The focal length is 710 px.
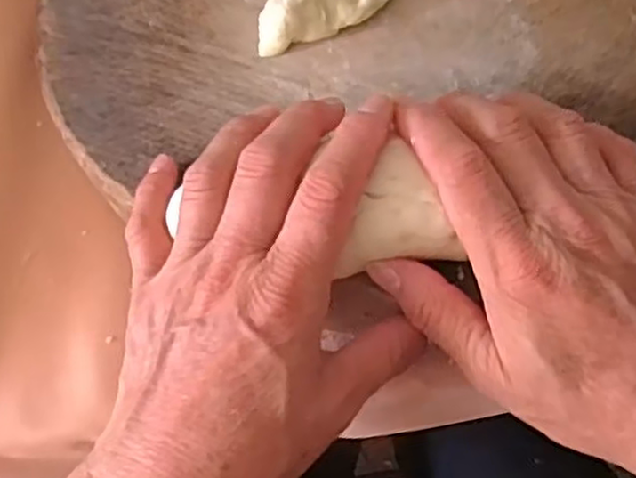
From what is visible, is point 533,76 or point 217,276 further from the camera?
point 533,76

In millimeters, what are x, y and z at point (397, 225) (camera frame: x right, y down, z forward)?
(27, -5, 241)

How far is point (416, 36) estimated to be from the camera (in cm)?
31.1

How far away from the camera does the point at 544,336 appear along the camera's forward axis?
223 mm

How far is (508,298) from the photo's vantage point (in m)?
0.226

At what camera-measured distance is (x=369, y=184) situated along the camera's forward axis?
0.242 metres

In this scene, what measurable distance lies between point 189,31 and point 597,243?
0.664ft

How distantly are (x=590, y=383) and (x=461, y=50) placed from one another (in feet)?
0.508

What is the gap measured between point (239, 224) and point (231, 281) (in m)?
0.019

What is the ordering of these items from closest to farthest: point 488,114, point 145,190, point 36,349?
point 488,114 < point 145,190 < point 36,349

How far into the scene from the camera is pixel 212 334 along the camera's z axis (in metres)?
0.227

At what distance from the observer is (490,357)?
0.771 ft

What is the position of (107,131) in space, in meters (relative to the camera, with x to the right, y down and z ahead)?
(-0.089, -0.046, 0.303)

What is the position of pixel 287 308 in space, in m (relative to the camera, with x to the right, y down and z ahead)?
(-0.009, 0.021, 0.225)

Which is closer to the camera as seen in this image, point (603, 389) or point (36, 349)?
point (603, 389)

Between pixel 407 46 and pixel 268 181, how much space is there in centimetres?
11.4

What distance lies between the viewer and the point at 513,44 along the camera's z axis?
30.5 cm

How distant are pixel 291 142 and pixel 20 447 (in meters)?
0.167

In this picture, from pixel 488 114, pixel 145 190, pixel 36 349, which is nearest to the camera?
pixel 488 114

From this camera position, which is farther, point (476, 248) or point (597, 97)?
point (597, 97)

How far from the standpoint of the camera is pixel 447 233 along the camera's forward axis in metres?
0.241

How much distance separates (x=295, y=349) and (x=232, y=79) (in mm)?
137

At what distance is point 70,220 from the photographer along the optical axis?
32.7 cm
